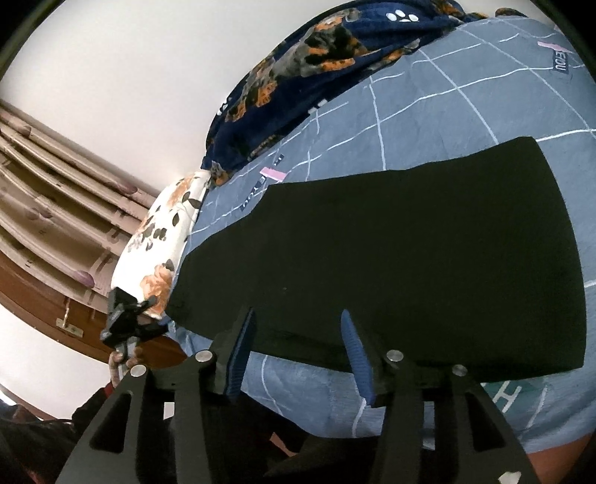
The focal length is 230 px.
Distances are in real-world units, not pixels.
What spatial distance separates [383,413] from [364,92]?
41.8 centimetres

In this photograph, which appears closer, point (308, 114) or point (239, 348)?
point (239, 348)

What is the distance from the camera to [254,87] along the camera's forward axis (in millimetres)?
440

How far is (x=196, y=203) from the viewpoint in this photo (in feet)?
2.502

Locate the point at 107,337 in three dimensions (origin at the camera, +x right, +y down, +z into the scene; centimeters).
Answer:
(-35.3, 15.6, 29.6)

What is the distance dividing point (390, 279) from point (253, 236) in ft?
0.723

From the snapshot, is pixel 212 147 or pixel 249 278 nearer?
pixel 249 278

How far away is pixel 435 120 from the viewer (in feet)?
0.592

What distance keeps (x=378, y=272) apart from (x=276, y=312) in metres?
0.114

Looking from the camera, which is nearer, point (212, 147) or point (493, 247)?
point (493, 247)

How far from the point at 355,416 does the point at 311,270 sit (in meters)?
0.136

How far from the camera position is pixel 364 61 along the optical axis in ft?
0.959

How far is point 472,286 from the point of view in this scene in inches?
4.18

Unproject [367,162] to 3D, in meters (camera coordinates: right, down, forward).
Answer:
(0.080, -0.102, 0.235)

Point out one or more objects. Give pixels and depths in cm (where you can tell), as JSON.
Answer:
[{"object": "dark blue floral blanket", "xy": [317, 67], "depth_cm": 32.3}, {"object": "grey-blue bedsheet", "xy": [428, 104], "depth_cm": 19.4}, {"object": "black pants", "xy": [391, 261], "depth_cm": 15.9}, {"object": "curtain", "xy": [56, 205]}, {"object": "white floral pillow", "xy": [160, 242], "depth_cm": 72.3}]

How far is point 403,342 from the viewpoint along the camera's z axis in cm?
12.4

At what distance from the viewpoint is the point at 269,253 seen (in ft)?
0.924

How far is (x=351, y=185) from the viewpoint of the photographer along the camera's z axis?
22.3 centimetres
